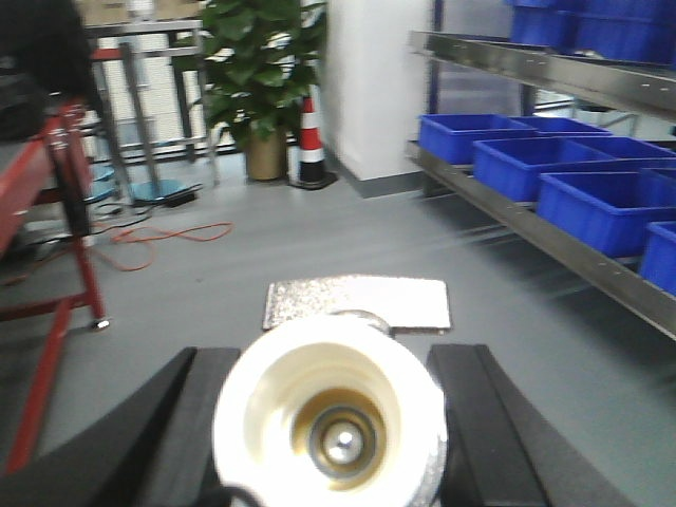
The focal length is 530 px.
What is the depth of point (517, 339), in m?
1.771
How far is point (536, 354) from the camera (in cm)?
170.4
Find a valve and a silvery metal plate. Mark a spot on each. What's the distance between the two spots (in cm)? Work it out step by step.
Valve: pixel (330, 417), depth: about 11.0 cm
Silvery metal plate: pixel (357, 303), depth: about 27.6 cm
Gap across the image: about 1.5 cm
Depth gap = 27.6 - 11.0 = 16.6 cm
Distance = sqrt(gap across the image^2 + depth gap^2) = sqrt(1.5^2 + 16.6^2) = 16.7 cm
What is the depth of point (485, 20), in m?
2.527
